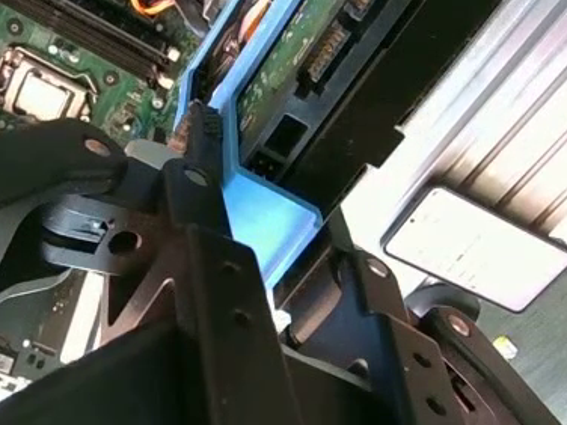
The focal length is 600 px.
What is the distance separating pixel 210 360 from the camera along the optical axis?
7.2 cm

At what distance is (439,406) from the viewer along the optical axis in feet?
0.294

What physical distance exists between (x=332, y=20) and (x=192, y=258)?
6.0 cm

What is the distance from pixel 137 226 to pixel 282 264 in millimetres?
43

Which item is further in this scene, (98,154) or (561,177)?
(561,177)

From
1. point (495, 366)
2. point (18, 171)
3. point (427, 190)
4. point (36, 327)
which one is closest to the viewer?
point (18, 171)

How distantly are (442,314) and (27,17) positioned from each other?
0.368 meters

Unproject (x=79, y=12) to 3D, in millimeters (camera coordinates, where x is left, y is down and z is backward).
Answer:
(138, -136, -389)

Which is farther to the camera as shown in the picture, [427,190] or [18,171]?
[427,190]

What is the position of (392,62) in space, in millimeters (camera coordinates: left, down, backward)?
(-21, -29, -119)

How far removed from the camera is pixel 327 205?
0.446ft

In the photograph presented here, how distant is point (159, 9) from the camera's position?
367 millimetres

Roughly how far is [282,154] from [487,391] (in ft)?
0.199

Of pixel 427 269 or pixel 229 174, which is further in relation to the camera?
pixel 427 269

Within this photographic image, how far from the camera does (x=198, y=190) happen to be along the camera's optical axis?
4.39 inches

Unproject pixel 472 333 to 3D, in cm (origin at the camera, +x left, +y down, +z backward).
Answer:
(-3.7, 2.4, -12.3)

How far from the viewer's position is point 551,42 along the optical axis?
45.9cm

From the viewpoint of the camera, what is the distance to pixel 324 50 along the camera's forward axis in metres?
0.122

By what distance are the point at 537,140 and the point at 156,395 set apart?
1.592 ft

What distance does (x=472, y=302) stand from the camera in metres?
0.572

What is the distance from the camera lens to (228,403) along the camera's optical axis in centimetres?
6.8

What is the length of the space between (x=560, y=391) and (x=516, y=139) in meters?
1.672

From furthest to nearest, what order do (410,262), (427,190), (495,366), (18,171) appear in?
(410,262)
(427,190)
(495,366)
(18,171)
